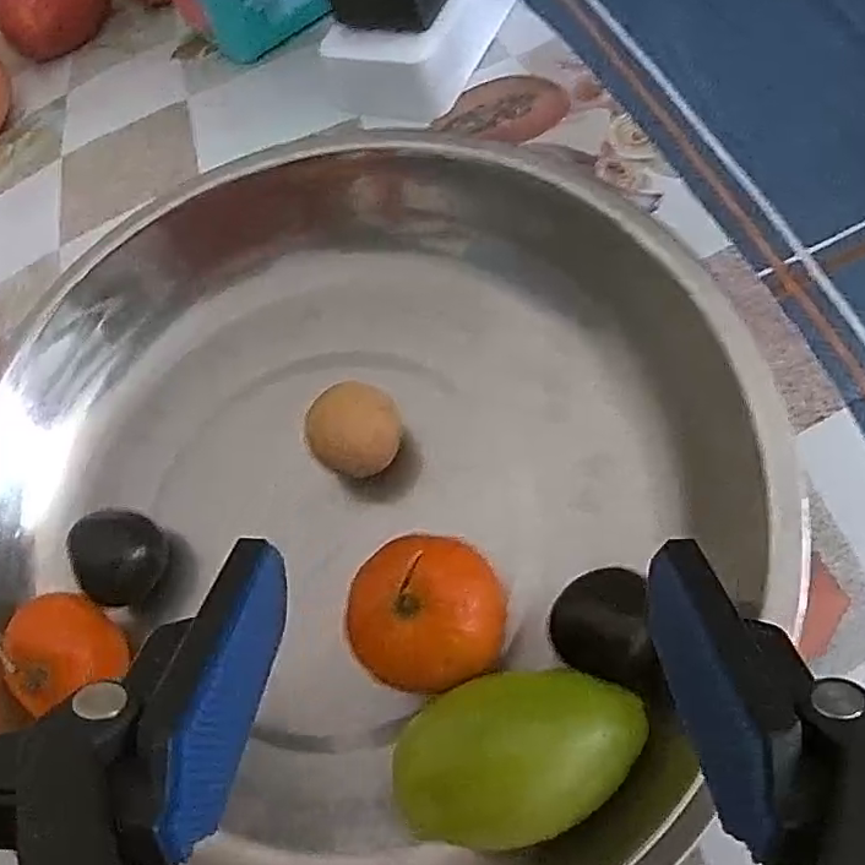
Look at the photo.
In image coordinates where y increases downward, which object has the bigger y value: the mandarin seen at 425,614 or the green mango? the green mango
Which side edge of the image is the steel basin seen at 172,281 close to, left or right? left
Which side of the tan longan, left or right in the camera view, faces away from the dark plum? left
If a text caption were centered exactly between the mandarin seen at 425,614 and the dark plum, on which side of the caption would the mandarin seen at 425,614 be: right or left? left
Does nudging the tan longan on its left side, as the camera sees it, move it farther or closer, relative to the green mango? closer
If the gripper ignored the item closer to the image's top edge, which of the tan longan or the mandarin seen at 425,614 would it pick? the mandarin
